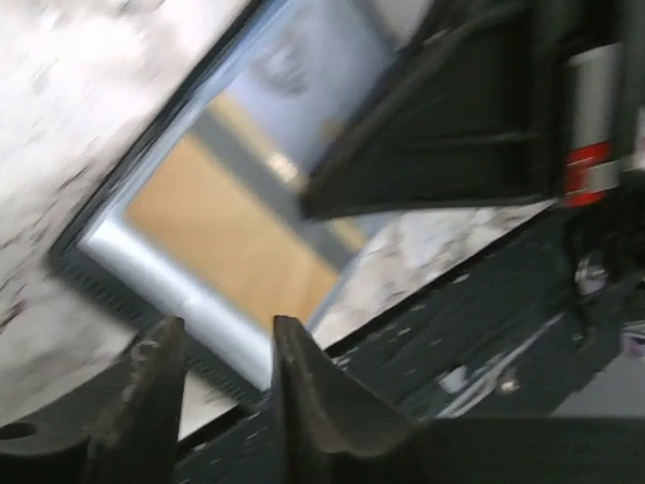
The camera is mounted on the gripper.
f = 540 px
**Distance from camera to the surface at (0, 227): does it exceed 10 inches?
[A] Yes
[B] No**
[B]

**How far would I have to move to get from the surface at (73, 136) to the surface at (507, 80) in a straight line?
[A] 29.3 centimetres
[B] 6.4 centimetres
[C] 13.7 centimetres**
[C]

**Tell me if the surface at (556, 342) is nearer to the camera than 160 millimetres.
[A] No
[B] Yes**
[A]

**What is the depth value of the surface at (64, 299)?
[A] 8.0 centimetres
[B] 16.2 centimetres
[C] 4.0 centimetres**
[B]

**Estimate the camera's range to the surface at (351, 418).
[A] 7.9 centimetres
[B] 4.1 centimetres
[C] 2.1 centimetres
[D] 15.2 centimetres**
[A]

